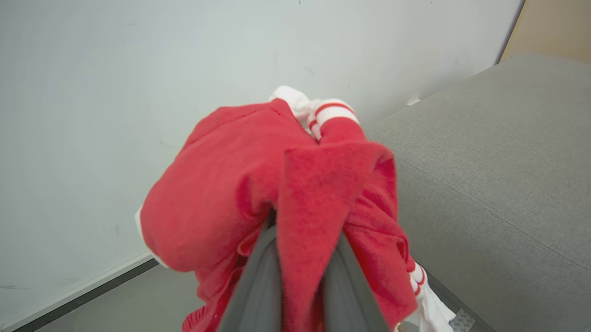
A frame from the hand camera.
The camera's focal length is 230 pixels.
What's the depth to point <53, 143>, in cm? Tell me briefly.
In camera coordinates, point <53, 143> has a depth of 42.5 centimetres.
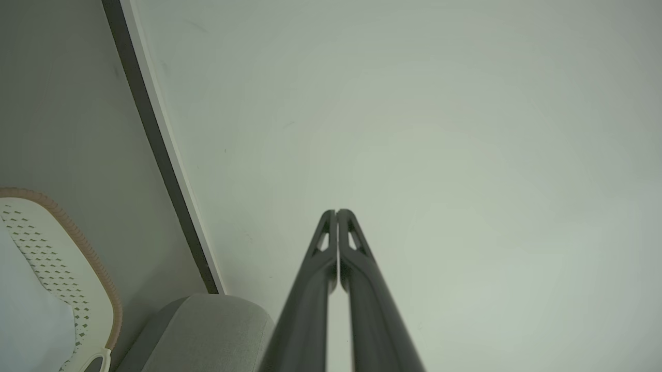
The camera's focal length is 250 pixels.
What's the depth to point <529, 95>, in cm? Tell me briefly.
In camera coordinates, point <529, 95> has a depth of 57.4 centimetres.
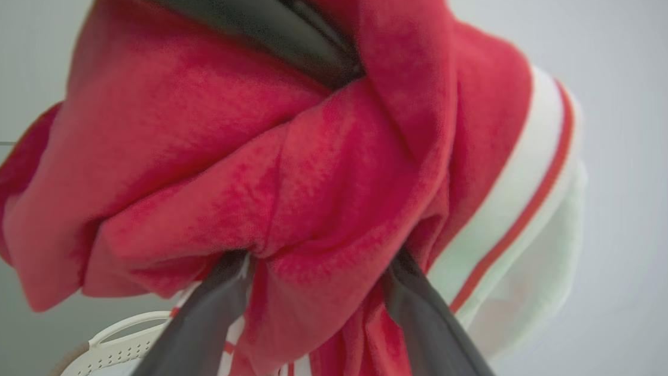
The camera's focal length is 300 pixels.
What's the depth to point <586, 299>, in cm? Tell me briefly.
In camera coordinates, point <586, 299> has a depth of 44.8 centimetres.
